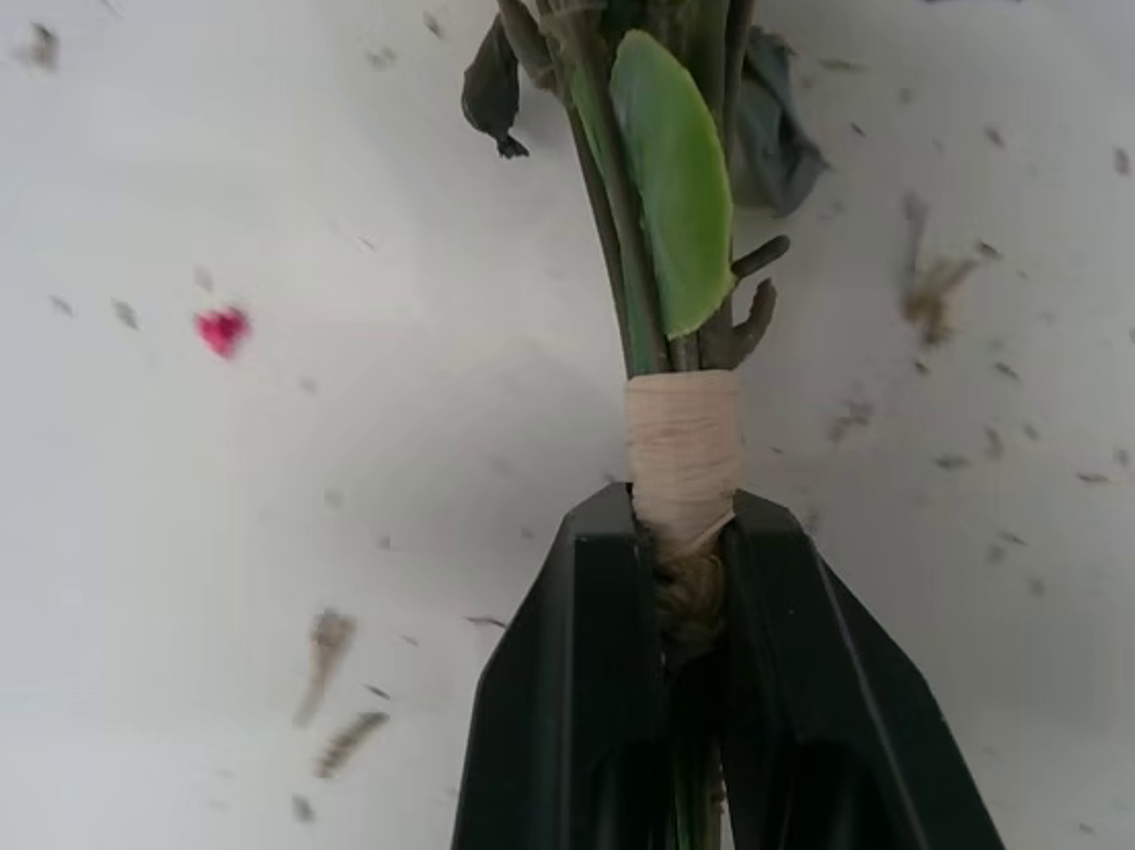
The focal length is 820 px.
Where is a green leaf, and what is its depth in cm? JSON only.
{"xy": [670, 173], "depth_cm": 8.0}
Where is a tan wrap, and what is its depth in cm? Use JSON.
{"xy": [680, 452], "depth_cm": 8.3}
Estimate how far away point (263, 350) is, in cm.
12.0
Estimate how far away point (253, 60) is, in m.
0.123
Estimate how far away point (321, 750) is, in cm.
11.5
